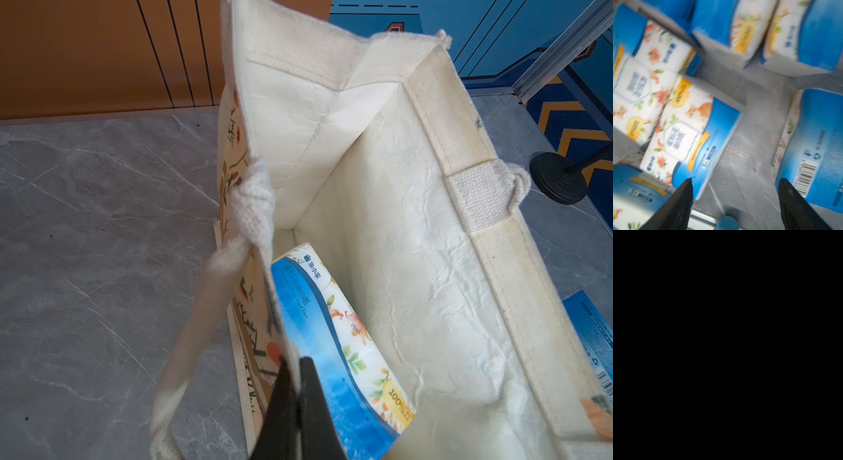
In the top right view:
1. left or right of the gripper, the barcode-up pack at (834, 148)?
right
2. Forward gap along the gripper's pointing direction between gripper tips and the barcode-up pack at (834, 148) in cm? Just the number.
5.5
